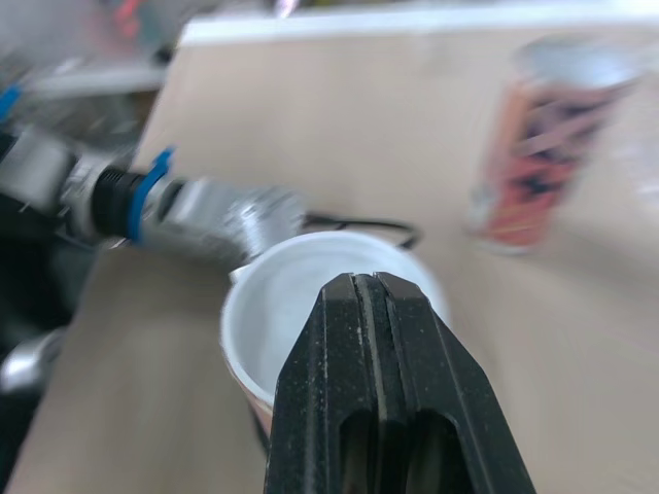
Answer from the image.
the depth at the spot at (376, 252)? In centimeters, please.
14.8 cm
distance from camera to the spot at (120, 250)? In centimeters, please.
32.2 cm
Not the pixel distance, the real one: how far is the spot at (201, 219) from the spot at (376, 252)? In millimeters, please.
183 mm
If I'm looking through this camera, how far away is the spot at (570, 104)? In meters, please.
0.228 m
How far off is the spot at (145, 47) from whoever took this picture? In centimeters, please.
93.9 cm
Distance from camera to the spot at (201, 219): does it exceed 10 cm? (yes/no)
yes
